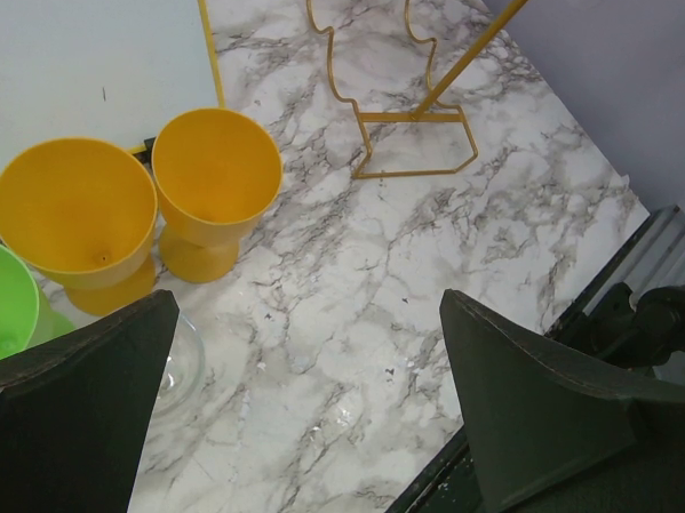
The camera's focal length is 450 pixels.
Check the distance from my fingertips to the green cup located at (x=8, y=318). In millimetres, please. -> Looks like 259 mm.
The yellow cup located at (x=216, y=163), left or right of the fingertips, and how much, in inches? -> 3.1 in to the left, roughly.
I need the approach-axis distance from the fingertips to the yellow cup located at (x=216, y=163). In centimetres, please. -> The yellow cup located at (x=216, y=163) is 18.7 cm ahead.
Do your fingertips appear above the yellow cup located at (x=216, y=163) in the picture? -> No.
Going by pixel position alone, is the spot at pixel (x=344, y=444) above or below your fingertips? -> The spot at pixel (x=344, y=444) appears below the fingertips in the picture.
